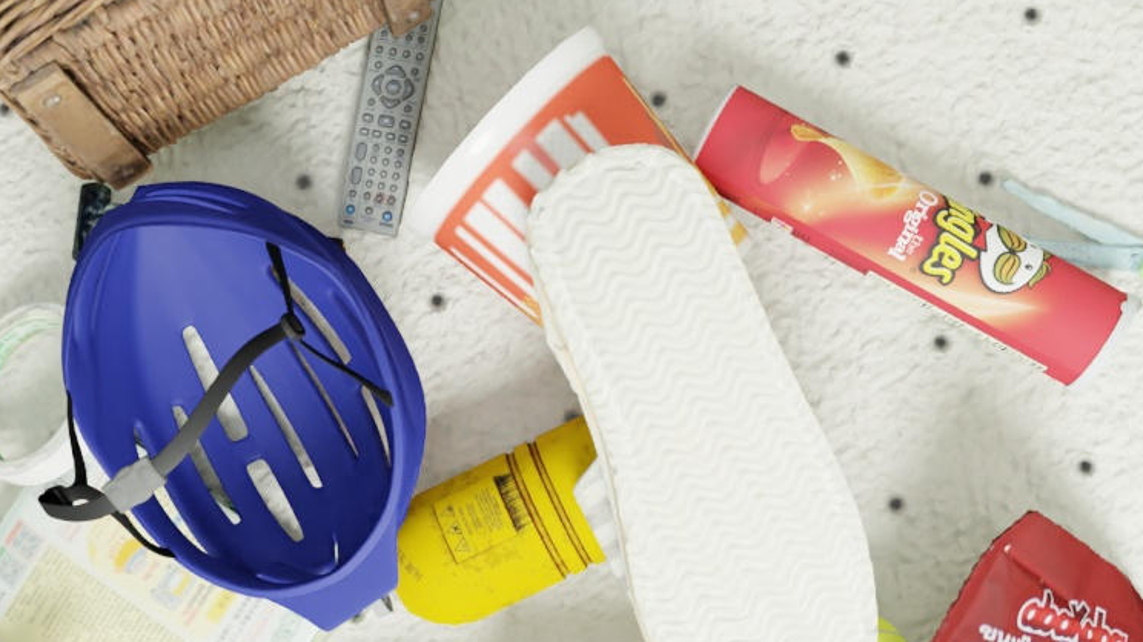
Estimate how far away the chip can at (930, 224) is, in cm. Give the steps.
Edges: (707, 125), (1106, 343)
True size parallel to the image plane ~ 21.8 cm
Apparent size = sqrt((1106 - 707)**2 + (343 - 125)**2) = 455 px
Focal length ~ 1410 px
Distance = focal length * true size / apparent size = 1410 * 21.8 / 455 = 67.6 cm
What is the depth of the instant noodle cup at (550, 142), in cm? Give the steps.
Edges: (596, 30), (418, 234)
True size parallel to the image plane ~ 12.7 cm
Apparent size = sqrt((596 - 418)**2 + (234 - 30)**2) = 271 px
Distance = focal length * true size / apparent size = 1410 * 12.7 / 271 = 66.1 cm
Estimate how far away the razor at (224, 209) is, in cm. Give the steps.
Edges: (73, 243), (341, 240)
True size parallel to the image plane ~ 13.8 cm
Apparent size = sqrt((341 - 73)**2 + (243 - 240)**2) = 268 px
Distance = focal length * true size / apparent size = 1410 * 13.8 / 268 = 72.6 cm
